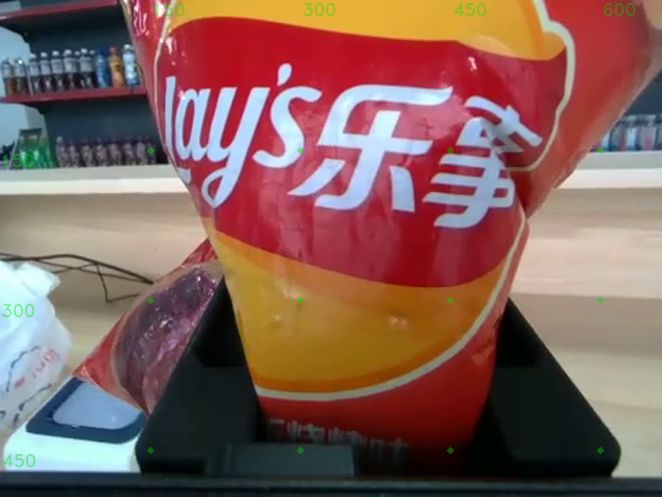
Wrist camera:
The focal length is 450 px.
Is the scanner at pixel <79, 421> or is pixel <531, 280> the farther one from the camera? pixel <531, 280>
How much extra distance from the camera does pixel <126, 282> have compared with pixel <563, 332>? approximately 18.9 centimetres
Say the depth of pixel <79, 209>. approximately 70.1 centimetres
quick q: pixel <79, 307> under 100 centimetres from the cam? yes
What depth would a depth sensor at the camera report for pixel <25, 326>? approximately 39.0 centimetres
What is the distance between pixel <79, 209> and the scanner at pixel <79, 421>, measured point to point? approximately 49.7 centimetres
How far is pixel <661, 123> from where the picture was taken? approximately 173.6 centimetres
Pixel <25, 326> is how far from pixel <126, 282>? approximately 32.7 centimetres
